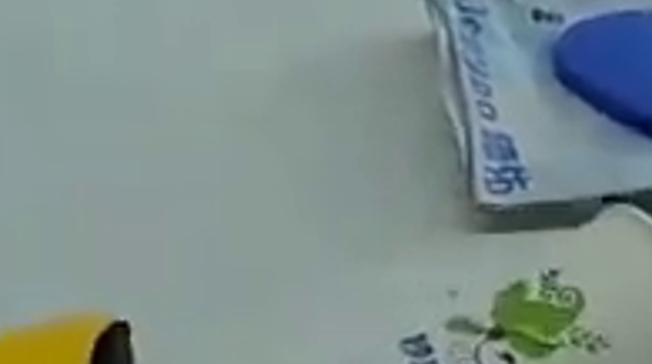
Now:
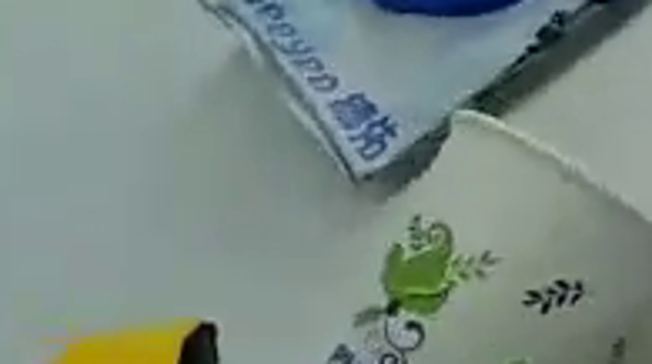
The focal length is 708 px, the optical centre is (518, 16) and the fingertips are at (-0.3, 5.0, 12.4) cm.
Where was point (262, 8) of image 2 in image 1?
[465, 18]
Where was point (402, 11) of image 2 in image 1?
[575, 92]
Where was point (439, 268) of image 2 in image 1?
[558, 325]
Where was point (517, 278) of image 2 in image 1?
out of view
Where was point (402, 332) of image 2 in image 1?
[494, 358]
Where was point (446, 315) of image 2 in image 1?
out of view
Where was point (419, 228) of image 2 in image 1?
[553, 282]
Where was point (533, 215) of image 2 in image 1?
out of view
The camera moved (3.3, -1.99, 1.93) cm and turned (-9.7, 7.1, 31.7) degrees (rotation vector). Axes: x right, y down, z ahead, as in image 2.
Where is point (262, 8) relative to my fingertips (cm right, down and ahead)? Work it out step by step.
In image 1: (465, 18)
Lens distortion: too large to triangulate
Depth by eye ~ 24.9 cm
Right of the camera ~ -9.5 cm
Down from the camera ~ -0.3 cm
Offset = (right, down, depth) - fingertips = (-9.5, -0.3, 24.9) - (-0.3, 5.0, 12.4) = (-9.2, -5.3, 12.5) cm
Between the fingers? no
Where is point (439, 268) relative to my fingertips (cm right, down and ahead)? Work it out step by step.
In image 1: (558, 325)
Lens distortion: too large to triangulate
Depth by eye ~ 13.9 cm
Right of the camera ~ -1.6 cm
Down from the camera ~ 5.2 cm
Offset = (right, down, depth) - fingertips = (-1.6, 5.2, 13.9) - (-0.3, 5.0, 12.4) = (-1.3, 0.2, 1.5) cm
Between the fingers? maybe
